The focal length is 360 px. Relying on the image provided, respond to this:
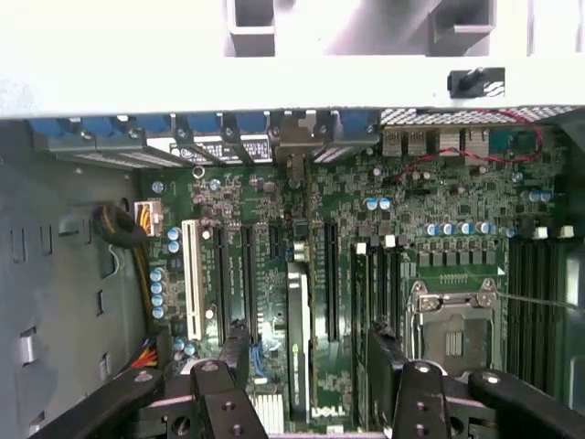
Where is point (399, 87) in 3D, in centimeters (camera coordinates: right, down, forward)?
(3.5, -4.4, 11.6)

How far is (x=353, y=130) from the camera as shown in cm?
15.7

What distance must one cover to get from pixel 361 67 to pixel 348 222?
6.48 inches

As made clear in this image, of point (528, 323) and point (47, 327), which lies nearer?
point (47, 327)

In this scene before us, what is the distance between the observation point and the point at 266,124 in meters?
0.155

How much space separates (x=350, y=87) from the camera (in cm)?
11.5

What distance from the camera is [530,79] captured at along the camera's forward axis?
0.118m

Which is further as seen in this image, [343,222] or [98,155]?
[343,222]

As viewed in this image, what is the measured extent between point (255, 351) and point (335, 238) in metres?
0.105

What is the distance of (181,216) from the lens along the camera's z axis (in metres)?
0.265

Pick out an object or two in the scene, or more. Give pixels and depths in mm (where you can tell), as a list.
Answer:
- motherboard (430, 209): 272 mm
- empty CPU socket (452, 326): 277 mm
- gpu (299, 343)

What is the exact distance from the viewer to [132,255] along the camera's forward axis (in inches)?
10.16

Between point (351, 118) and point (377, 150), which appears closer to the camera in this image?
point (351, 118)

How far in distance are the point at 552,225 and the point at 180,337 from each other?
29.5cm

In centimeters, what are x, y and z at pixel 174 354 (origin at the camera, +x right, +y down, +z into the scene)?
(-8.7, 9.7, 26.5)

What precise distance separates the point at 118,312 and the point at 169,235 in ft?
0.200

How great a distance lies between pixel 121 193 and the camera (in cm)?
24.1

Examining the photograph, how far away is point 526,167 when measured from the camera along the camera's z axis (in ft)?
0.897
